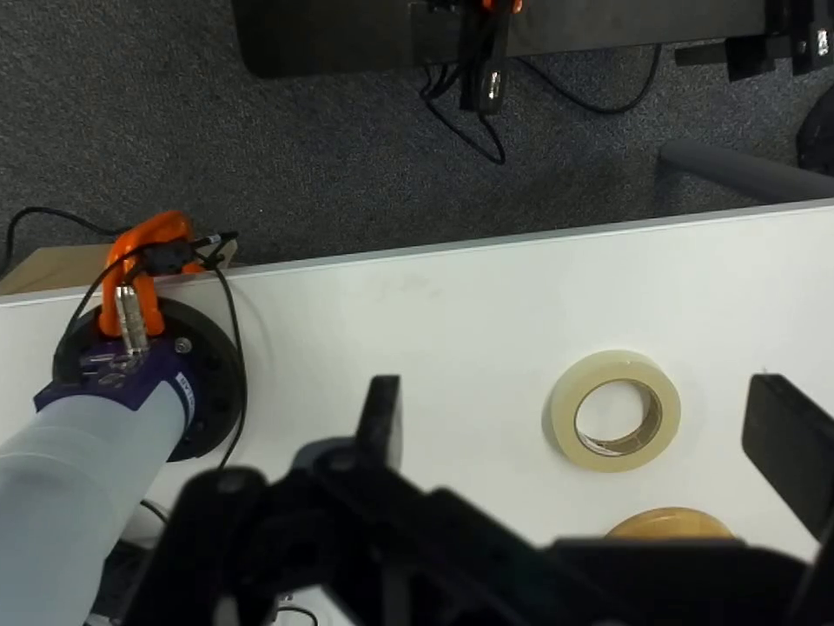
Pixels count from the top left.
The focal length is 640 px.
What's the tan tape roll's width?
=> 0.121 m
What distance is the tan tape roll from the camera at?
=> 0.573 m
